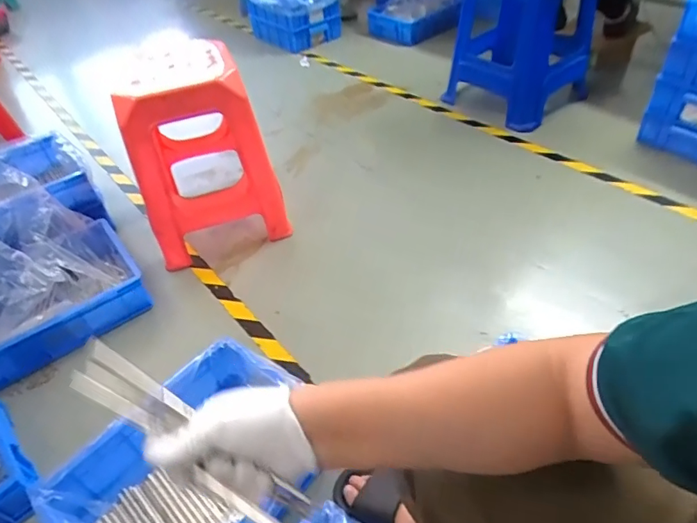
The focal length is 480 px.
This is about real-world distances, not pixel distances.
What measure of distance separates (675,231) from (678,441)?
1.211 m

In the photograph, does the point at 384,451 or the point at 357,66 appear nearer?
the point at 384,451

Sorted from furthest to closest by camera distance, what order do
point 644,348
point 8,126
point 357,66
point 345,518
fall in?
point 357,66
point 8,126
point 345,518
point 644,348

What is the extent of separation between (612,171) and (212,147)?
124.3cm

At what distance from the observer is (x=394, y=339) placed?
132.1 centimetres

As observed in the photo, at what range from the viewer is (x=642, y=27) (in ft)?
4.691

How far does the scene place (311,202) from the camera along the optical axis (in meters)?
1.478

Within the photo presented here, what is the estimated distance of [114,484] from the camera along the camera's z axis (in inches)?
33.77

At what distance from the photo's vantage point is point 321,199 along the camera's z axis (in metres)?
1.499

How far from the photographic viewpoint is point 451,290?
1.335m

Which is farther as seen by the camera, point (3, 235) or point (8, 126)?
point (8, 126)

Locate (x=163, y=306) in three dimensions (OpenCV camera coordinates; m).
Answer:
(-0.528, 0.127, 1.361)

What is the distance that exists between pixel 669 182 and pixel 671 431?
125.2 centimetres

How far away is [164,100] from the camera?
1.080 metres

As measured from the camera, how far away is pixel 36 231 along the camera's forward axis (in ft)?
4.170

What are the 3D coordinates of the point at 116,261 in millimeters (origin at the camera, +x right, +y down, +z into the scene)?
(-663, -1, 1365)

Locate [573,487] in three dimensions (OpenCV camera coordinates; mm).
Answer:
(177, 178, 376)

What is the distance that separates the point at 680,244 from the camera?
1.231 meters

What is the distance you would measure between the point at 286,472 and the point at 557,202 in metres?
1.251

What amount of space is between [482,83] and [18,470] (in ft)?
5.825

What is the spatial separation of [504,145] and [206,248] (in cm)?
107.4

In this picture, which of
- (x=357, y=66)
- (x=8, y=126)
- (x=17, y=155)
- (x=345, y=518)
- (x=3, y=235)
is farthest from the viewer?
(x=357, y=66)
